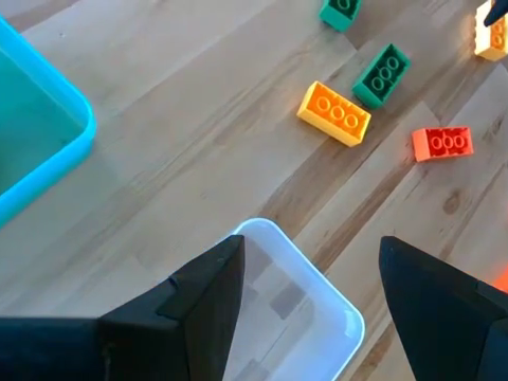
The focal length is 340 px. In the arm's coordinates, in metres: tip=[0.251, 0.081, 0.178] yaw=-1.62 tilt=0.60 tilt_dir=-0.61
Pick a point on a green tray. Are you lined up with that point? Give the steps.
Green tray: pixel (42, 139)
Going straight down, the gripper lands at: (219, 249)
Error right in the picture ≈ -0.137 m
Error up in the picture ≈ 0.083 m
Picture right, in the arm's axes = (cos(yaw), sin(yaw)) = (cos(-1.62), sin(-1.62)) = (-0.049, -0.999)
Picture up, in the arm's axes = (-sin(yaw), cos(yaw)) = (0.999, -0.049)
Move = error right × picture right + error up × picture up = -0.137 × (-0.049, -0.999) + 0.083 × (0.999, -0.049) = (0.090, 0.133) m
New position = tip + move = (0.251, 0.081) + (0.090, 0.133) = (0.341, 0.214) m
Distance to move = √(0.090² + 0.133²) = 0.161 m
Lined up (within 0.02 m)? 0.161 ≥ 0.02, so no
